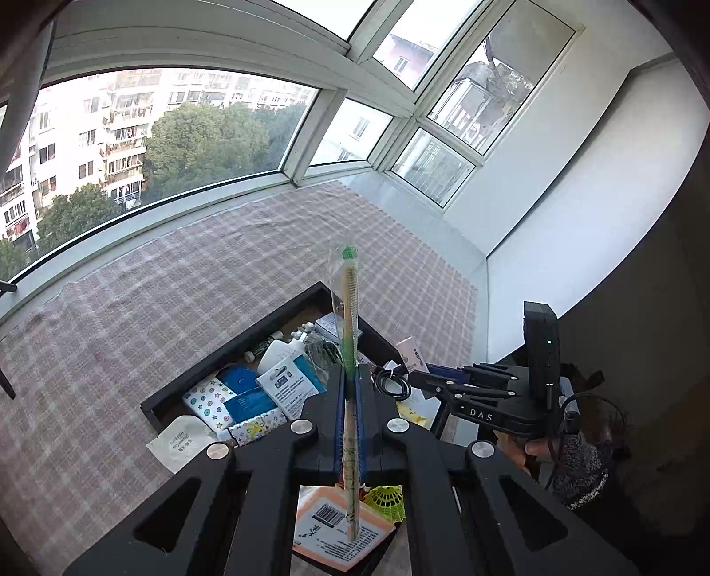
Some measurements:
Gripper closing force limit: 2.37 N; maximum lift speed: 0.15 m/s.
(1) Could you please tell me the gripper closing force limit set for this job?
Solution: 2.37 N
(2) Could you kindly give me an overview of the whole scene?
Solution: A surface covered with a checked cloth sits beside large windows that look out on apartment buildings and green trees. A dark tray on it is filled with packets, cables and other small items, while a black gripper in front holds a long wrapped item. On the right, a person's hand holds another black gripper device.
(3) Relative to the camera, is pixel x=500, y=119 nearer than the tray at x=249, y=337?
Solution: No.
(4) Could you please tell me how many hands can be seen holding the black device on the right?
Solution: One hand can be seen holding it.
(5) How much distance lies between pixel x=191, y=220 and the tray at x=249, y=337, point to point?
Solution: 31.8 centimetres.
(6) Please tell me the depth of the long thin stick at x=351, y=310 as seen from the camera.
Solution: 12.0 centimetres.
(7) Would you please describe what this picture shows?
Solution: A black gripper holds a long, thin item in clear wrapping above a dark tray of assorted small items on a checked cloth by a window.
